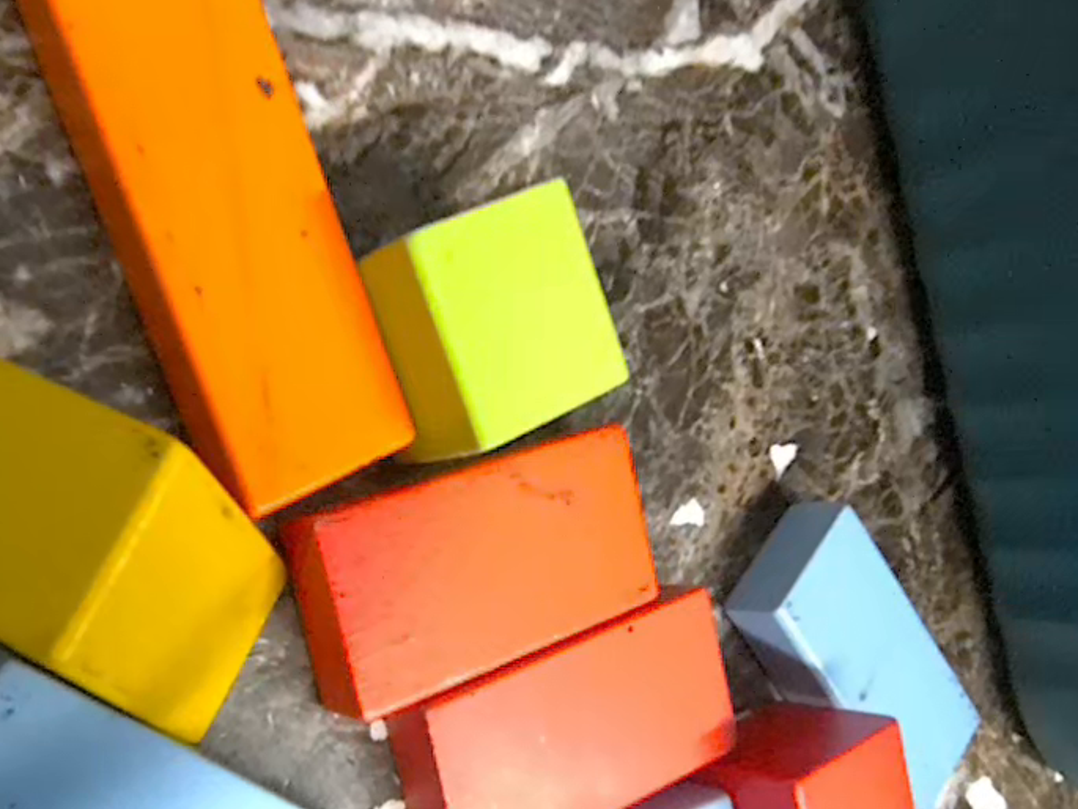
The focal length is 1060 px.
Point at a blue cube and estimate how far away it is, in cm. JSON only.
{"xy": [822, 608], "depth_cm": 20.2}
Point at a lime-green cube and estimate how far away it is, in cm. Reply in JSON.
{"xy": [485, 287], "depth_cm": 14.8}
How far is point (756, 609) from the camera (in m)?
0.201
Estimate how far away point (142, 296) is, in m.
0.147
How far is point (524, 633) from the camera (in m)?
0.168
